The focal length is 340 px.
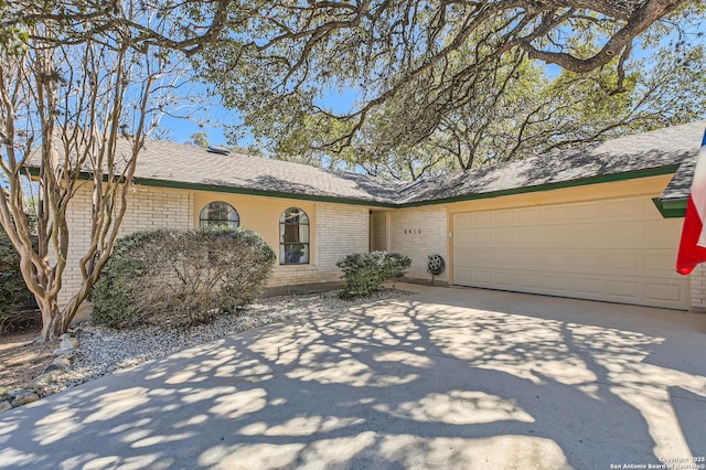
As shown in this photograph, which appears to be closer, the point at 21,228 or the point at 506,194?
the point at 21,228

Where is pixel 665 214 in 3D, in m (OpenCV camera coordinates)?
(4.59, -0.30, 5.00)

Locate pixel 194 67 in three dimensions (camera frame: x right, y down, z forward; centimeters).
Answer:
(-291, -308, 626)

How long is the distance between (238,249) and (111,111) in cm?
315

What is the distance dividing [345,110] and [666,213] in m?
7.00

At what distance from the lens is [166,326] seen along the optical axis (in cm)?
593

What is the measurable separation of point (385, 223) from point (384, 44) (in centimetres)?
671

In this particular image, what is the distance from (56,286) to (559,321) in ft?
27.9

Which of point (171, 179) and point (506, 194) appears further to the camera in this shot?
point (506, 194)

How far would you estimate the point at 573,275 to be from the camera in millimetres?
8367

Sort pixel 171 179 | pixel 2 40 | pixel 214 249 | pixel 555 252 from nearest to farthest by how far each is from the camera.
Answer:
pixel 2 40 < pixel 214 249 < pixel 171 179 < pixel 555 252

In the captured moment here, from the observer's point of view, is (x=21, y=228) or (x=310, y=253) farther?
(x=310, y=253)

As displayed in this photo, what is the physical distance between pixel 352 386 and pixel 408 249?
29.1 feet

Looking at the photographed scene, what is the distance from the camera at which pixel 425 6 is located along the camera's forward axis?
7.77 meters

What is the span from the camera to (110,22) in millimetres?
4059

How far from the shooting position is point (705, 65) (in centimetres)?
1186

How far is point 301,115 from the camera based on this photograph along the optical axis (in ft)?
26.1

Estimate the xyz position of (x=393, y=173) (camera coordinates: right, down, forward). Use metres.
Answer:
(2.93, -4.45, 24.73)

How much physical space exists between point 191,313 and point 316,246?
484 cm

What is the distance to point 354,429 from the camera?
273 centimetres

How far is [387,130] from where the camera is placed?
31.3 feet

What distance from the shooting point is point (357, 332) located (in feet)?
18.4

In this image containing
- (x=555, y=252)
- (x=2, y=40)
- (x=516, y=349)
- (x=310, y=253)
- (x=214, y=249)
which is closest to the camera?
(x=2, y=40)
